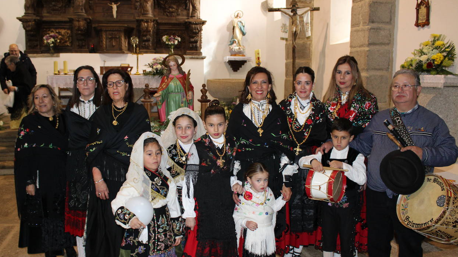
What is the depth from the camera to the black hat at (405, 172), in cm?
255.3
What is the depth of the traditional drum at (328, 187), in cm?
289.1
